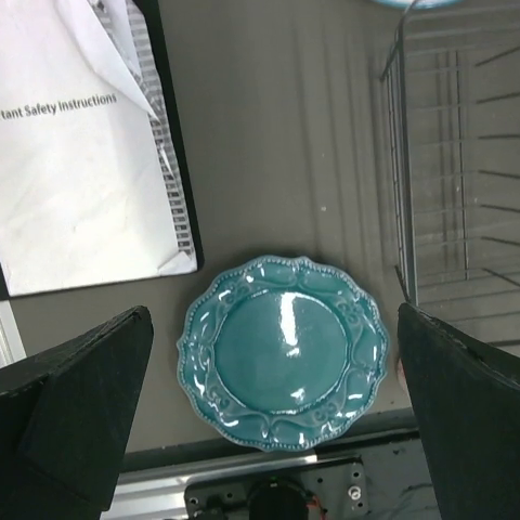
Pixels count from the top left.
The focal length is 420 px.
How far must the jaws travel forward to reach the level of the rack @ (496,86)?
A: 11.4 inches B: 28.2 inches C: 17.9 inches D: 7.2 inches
A
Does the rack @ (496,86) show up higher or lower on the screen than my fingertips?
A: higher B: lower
A
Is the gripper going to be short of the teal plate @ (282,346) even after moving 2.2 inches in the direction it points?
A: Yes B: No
A
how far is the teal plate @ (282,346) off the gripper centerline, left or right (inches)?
right 0.4 inches
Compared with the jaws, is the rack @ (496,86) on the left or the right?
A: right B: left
A
